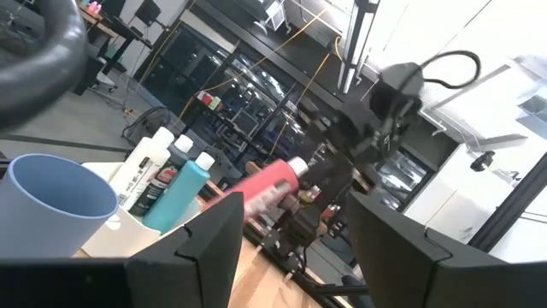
- Compute the lateral displacement of the white cap at <183, 144> from the center of the fingertips. (Unit: centimeters)
= 17.4 left
- Compute the lateral displacement of the white bottle at <149, 156> from the center of the fingertips. (Unit: centimeters)
= 20.1 left
- Compute the lateral displacement of the teal bottle at <169, 208> from the center of the fingertips. (Unit: centimeters)
= 19.4 left
- Vertical misalignment, gripper frame, to the teal bottle at <169, 208>: how much and which way in centimeters?
= 19.2 down
- How far should I advance the hand so its fingertips are level with the white cap at <183, 144> in centimeters?
= 37.0
- How much further along its pointing direction must the tool tip go to reach the level of the white bottle at <149, 156> in centimeters?
= 29.3
- How far in the gripper's pointing direction does the teal bottle at <169, 208> lie beyond the fingertips in centimeters?
= 32.3
